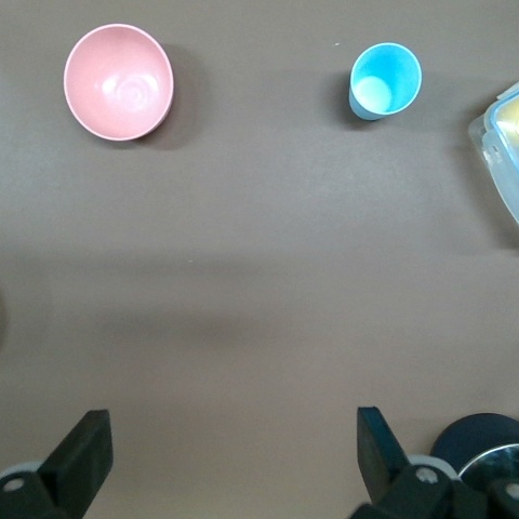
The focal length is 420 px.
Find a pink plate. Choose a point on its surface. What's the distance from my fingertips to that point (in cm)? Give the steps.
Where the fingertips would meet: at (235, 413), depth ≈ 16.4 cm
Pink plate: at (117, 75), depth ≈ 53.9 cm
Forward = object depth - fingertip depth = 53.9 - 16.4 = 37.5 cm
Right of the fingertips ≈ -17.8 cm
Down from the fingertips ≈ -30.1 cm
Straight-line distance = √(forward² + right² + down²) = √(37.5² + (-17.8)² + (-30.1)²) = 51.3 cm
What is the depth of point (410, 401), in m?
0.589
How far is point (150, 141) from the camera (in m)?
0.564
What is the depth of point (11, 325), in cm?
60.9
